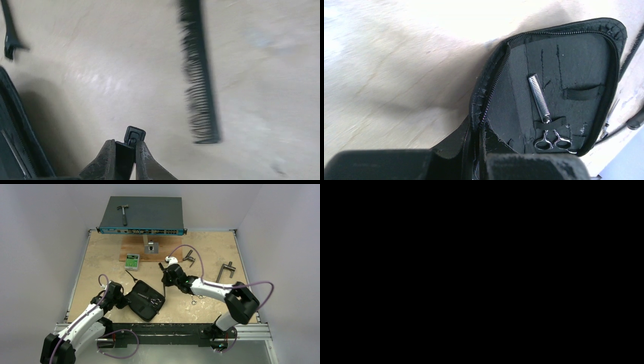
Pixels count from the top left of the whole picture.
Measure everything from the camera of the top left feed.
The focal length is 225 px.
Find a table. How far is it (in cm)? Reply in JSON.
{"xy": [268, 110], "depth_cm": 19.3}
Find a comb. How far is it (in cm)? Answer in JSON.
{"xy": [198, 69], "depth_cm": 20.7}
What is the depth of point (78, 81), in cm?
24.1
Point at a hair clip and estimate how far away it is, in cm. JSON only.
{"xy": [135, 135], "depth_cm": 15.2}
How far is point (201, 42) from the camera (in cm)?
20.6
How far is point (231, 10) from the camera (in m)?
0.202
